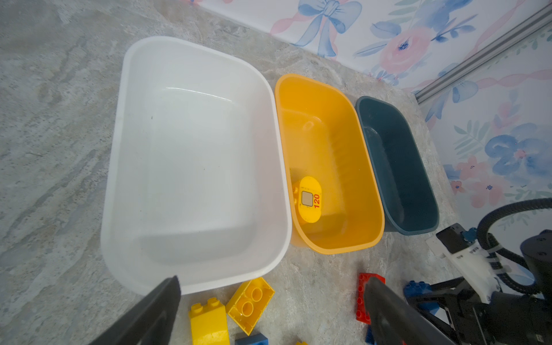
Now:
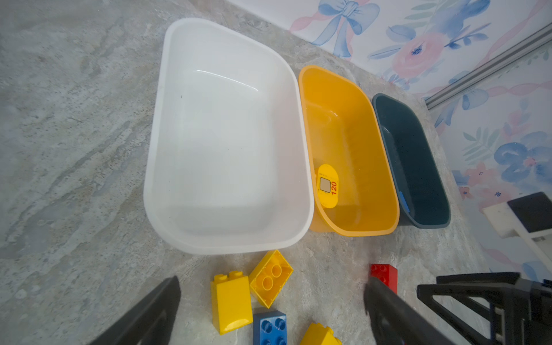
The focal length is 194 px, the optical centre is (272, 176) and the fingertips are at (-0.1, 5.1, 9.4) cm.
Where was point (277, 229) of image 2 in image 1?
[257, 251]
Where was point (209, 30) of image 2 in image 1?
[173, 47]
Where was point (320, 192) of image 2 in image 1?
[302, 207]
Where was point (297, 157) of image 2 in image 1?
[274, 174]
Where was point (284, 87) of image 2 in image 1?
[260, 98]
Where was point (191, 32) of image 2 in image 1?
[153, 51]
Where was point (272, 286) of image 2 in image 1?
[252, 311]
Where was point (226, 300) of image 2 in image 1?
[201, 334]
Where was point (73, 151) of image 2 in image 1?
[33, 189]
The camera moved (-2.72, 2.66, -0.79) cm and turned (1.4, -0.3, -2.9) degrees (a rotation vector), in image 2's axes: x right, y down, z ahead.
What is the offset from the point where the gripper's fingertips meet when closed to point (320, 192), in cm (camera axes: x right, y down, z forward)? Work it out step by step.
In image 1: (302, 207)
Lens distortion: small
Corrected for the turn = (302, 207) rotated by (-1.4, 0.3, 2.9) degrees = (301, 213)
Shift in y = 213 - 192 = 21 px
Pixels from centre = 213 - 176 = 37 px
Depth = (focal length * move down - pixels from centre * move ahead) / shift = (194 * 2.66 - 37 * (-0.79)) / 21 = (516.04 - (-29.23)) / 21 = 545.27 / 21 = 26.0 cm
Right of the camera = (x - centre x) * depth / focal length = (320 - 272) * 26.0 / 194 = 6.4 cm
Down from the camera = (y - centre y) * depth / focal length = (192 - 176) * 26.0 / 194 = 2.1 cm
From the fingertips = (right, down, depth) - fingertips = (6.4, 2.1, 26.0) - (-0.1, 5.1, 9.4) = (6.5, -3.0, 16.6) cm
Between the fingers? no
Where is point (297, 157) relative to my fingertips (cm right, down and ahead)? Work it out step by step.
In image 1: (274, 174)
Lens distortion: small, but non-square pixels can throw off triangulation
Depth by eye ≈ 24.7 cm
Right of the camera ≈ 3.2 cm
Down from the camera ≈ -2.2 cm
From the fingertips = (right, down, depth) - fingertips = (3.2, -2.2, 24.7) - (-0.1, 5.1, 9.4) = (3.3, -7.3, 15.3) cm
Between the fingers? no
